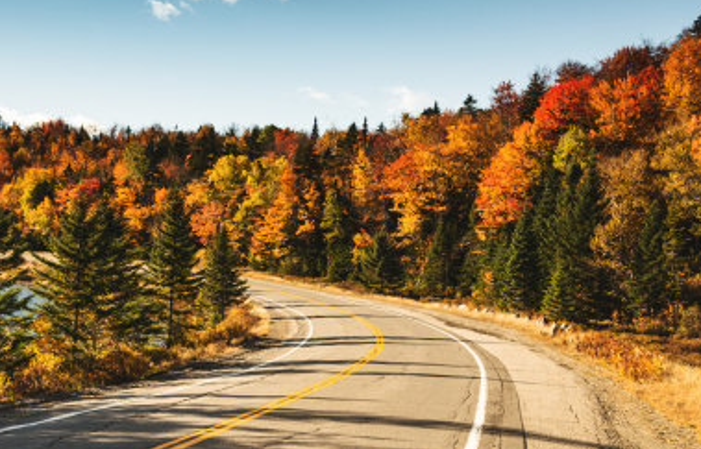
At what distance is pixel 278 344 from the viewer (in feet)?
63.1

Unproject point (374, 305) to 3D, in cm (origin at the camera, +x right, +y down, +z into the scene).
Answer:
(164, 588, 3435)

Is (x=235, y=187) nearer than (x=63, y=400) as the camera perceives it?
No

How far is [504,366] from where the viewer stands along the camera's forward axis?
536 inches

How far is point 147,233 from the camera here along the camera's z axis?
72819 mm

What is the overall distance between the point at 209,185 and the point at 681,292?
59.7 m

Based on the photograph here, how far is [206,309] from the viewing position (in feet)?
103

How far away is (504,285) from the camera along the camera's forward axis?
129 ft

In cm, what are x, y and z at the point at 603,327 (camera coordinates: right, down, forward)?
(1818, 747, 3509)

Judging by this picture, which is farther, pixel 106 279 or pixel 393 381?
pixel 106 279

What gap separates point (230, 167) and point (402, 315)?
175 ft

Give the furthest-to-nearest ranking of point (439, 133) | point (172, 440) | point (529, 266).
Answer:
point (439, 133)
point (529, 266)
point (172, 440)

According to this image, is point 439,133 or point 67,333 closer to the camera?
point 67,333

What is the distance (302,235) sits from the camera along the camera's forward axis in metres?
59.4

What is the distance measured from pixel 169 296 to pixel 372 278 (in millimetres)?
22440

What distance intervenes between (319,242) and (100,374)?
4831cm

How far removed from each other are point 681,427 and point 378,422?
17.4 ft

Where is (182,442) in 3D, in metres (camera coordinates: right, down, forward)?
(-2.28, 2.93, 6.28)

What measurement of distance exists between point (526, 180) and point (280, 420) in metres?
45.1

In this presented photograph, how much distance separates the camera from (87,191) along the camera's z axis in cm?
7522

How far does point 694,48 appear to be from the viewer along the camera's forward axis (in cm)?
4700

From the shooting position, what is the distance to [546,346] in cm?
1826

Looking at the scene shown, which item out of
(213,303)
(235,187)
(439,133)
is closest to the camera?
(213,303)
